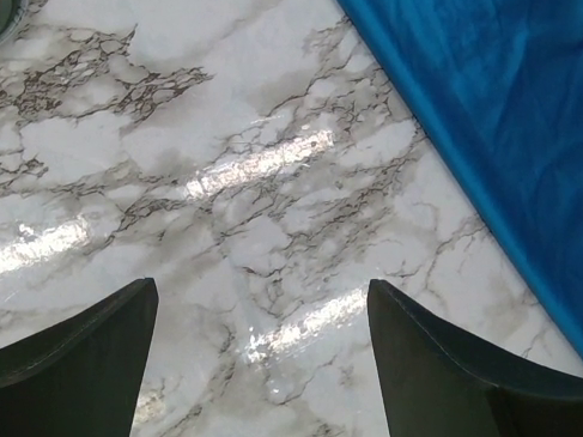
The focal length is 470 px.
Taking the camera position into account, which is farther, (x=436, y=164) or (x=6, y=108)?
(x=436, y=164)

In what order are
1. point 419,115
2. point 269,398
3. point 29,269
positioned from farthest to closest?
point 419,115 → point 269,398 → point 29,269

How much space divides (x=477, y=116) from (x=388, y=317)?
1.057 ft

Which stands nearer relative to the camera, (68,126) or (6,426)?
(6,426)

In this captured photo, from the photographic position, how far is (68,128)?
0.946ft

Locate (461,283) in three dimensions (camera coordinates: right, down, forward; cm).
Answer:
(13.9, 5.3, 38.3)

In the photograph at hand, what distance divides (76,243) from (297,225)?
14.7 centimetres

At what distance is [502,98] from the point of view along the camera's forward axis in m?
0.409

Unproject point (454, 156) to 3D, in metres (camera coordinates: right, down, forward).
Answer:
(0.132, -0.050, 0.384)

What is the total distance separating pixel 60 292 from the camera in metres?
0.280

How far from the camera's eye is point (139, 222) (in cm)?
29.9

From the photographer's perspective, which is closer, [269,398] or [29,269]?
[29,269]

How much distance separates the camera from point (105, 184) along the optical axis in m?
0.294

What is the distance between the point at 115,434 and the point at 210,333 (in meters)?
0.199

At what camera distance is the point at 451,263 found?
381mm

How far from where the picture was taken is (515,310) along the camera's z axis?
401 millimetres

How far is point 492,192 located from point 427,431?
34.0 centimetres

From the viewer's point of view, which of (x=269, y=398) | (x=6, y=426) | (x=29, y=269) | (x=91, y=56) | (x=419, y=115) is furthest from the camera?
(x=419, y=115)

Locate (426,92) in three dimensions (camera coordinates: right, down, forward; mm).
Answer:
(108, -100, 380)

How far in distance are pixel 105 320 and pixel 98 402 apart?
0.018 m

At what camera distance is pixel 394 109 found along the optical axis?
372 millimetres

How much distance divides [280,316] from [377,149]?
0.147m

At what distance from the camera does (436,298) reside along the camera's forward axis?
1.227ft
